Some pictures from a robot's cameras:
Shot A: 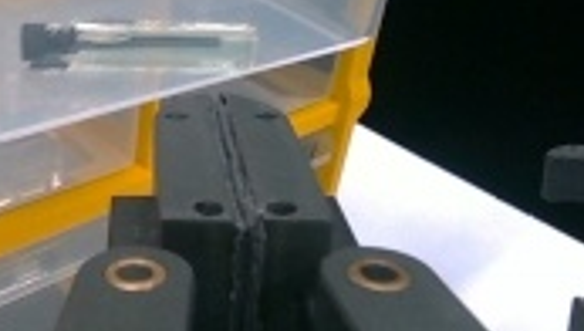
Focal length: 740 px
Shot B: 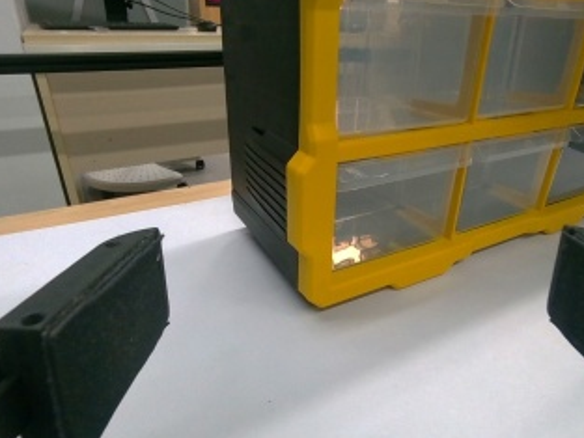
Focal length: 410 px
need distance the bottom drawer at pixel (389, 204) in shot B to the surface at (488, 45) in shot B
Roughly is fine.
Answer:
12 cm
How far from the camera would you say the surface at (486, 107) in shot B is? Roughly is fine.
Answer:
29 cm
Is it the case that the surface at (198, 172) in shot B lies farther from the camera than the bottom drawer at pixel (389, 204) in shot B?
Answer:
yep
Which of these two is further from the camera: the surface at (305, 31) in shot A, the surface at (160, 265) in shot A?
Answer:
the surface at (305, 31) in shot A
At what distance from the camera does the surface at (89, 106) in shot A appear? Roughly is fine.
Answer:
14 cm
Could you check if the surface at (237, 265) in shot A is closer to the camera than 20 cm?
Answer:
yep
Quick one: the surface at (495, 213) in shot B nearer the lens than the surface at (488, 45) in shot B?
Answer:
nope
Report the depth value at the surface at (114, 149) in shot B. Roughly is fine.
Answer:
136 cm
